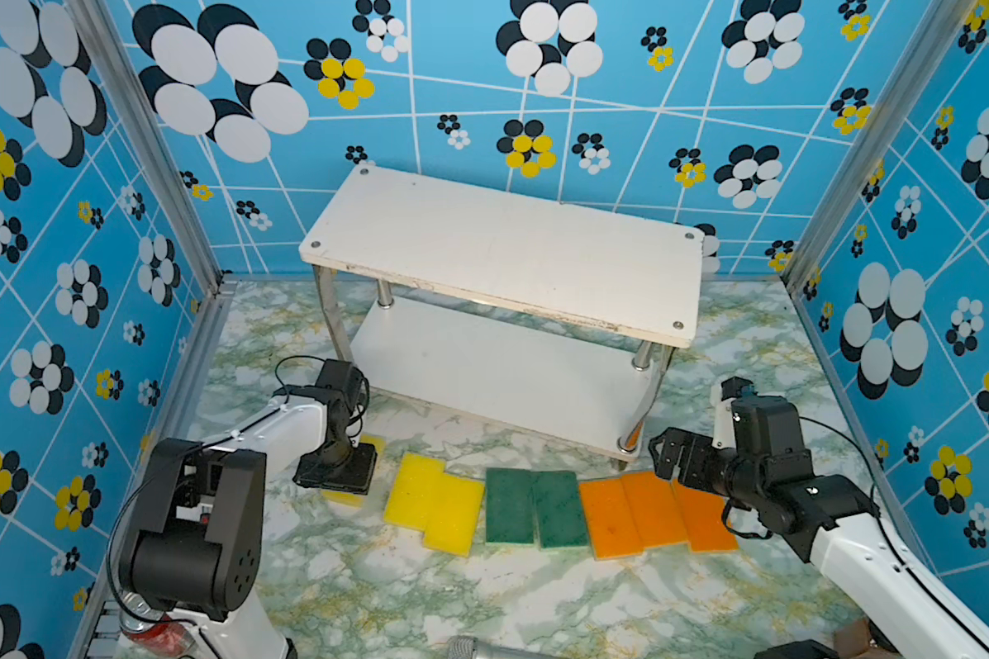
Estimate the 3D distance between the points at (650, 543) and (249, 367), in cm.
73.2
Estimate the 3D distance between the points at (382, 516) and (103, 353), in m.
0.485
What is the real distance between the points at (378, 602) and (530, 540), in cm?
23.0
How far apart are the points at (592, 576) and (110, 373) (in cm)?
78.5
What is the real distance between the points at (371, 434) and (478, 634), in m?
0.352
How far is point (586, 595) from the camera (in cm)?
84.7
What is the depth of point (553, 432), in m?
0.934
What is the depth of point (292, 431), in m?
0.617
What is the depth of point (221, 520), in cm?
48.3
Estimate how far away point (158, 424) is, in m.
1.077
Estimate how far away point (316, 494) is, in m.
0.944
